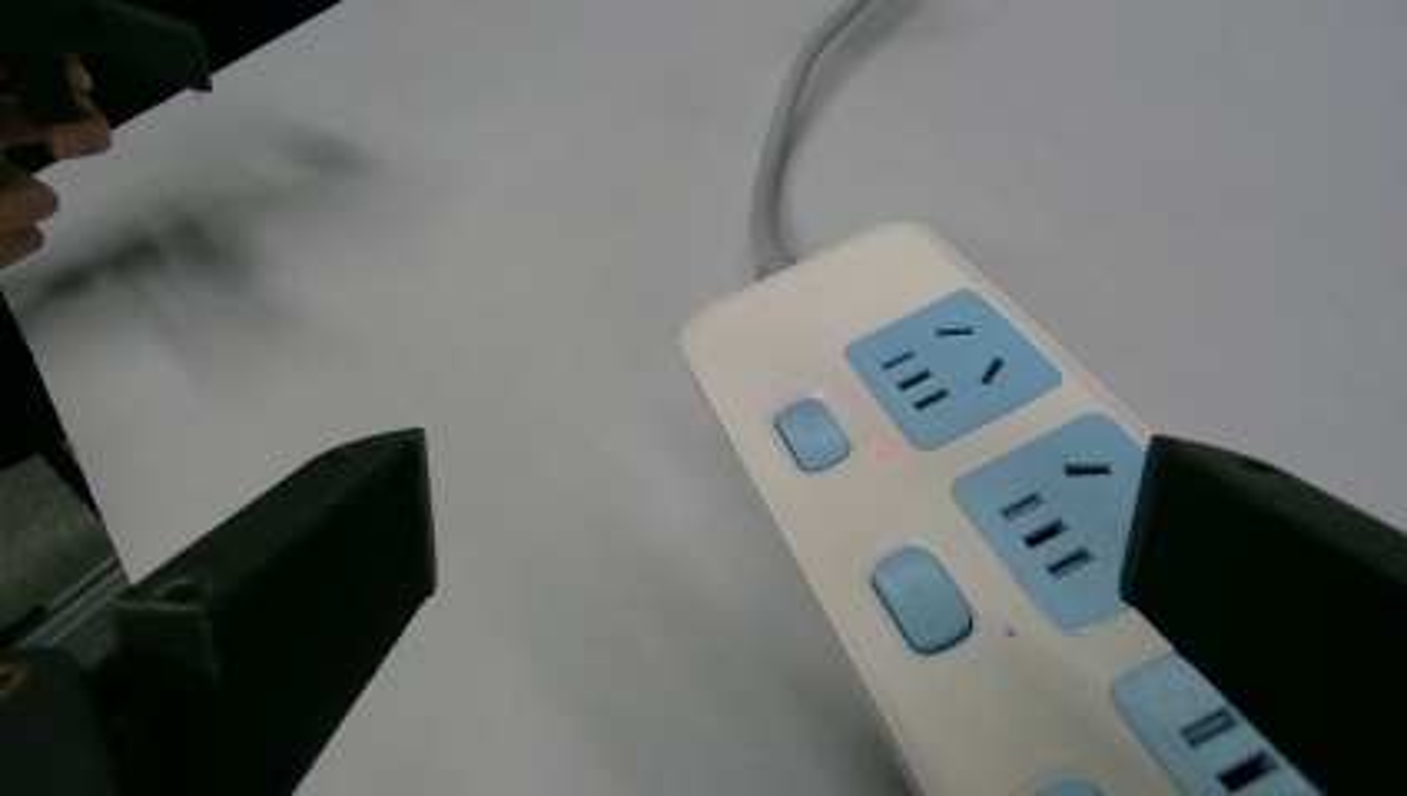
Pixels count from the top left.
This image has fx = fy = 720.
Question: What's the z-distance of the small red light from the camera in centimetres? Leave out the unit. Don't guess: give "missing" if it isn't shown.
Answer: 14.4

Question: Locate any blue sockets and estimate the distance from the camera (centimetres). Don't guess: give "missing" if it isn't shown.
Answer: column 950, row 366, 15.2 cm

